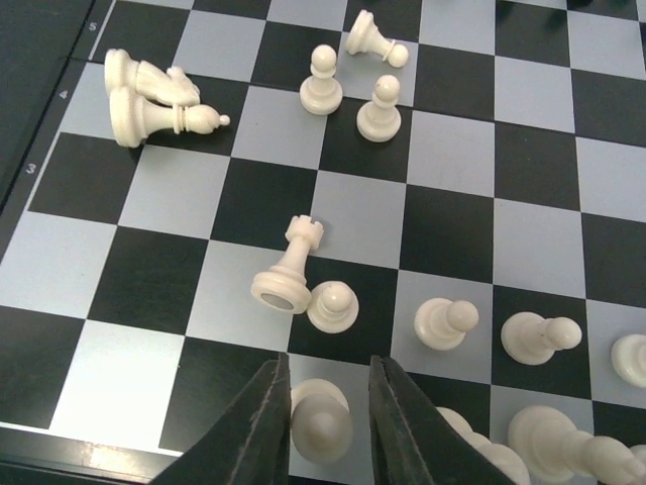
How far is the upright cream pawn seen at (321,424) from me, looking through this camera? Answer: 9.0 centimeters
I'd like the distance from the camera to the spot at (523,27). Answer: 16.5 centimeters
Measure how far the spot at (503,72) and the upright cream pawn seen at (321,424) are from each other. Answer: 14.8 centimeters
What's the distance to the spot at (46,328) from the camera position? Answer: 12.0 centimeters
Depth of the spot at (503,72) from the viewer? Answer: 15.7 centimeters
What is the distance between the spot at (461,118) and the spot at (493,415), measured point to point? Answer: 10.4 centimeters
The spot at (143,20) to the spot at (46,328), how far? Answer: 12.4 centimeters
